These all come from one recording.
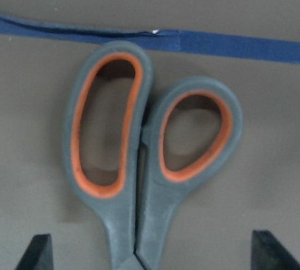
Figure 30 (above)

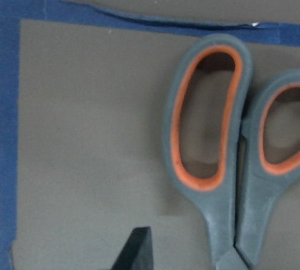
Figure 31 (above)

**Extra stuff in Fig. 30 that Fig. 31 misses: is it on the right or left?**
right

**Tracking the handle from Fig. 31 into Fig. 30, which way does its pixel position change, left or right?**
left

